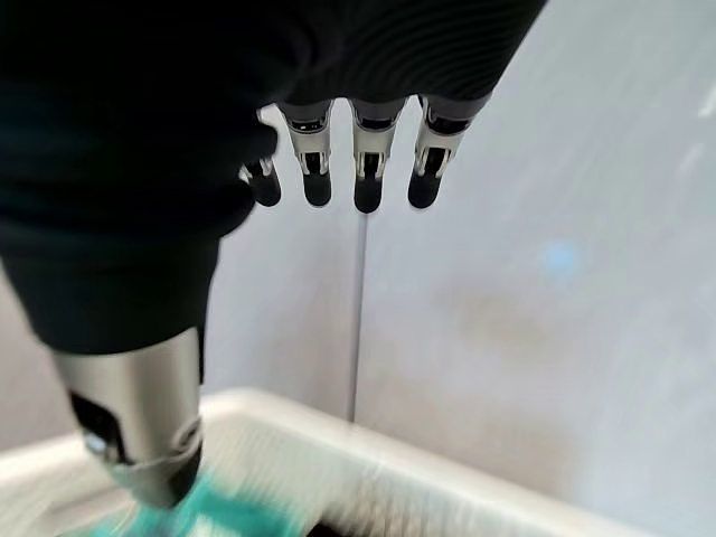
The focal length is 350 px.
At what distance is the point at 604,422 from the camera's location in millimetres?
432

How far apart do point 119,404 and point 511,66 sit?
615 millimetres

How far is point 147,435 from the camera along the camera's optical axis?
7.2 cm

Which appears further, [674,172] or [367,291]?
[367,291]

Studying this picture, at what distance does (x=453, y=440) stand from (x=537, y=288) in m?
0.255

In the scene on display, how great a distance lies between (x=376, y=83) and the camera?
0.078 metres

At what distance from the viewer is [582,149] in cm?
45.6

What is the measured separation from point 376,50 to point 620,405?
52.1 cm

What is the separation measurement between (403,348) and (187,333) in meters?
0.541

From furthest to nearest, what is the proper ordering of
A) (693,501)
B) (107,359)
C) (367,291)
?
1. (367,291)
2. (693,501)
3. (107,359)

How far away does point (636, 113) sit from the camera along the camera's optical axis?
0.426m

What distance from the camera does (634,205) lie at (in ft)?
1.395

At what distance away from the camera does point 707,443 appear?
377mm

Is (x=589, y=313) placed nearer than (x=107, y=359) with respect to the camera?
No

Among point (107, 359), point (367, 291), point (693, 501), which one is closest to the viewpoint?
point (107, 359)

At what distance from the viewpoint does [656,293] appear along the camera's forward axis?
0.413m

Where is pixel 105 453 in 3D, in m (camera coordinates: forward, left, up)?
(0.074, 0.049, -0.035)

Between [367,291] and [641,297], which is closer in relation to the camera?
[641,297]

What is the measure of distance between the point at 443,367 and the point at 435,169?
0.451 metres

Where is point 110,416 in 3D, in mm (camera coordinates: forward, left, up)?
(69, 44, -25)

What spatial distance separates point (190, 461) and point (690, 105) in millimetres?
593

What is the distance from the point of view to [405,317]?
23.07 inches

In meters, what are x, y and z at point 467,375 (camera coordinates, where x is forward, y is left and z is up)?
(0.527, -0.190, -0.134)
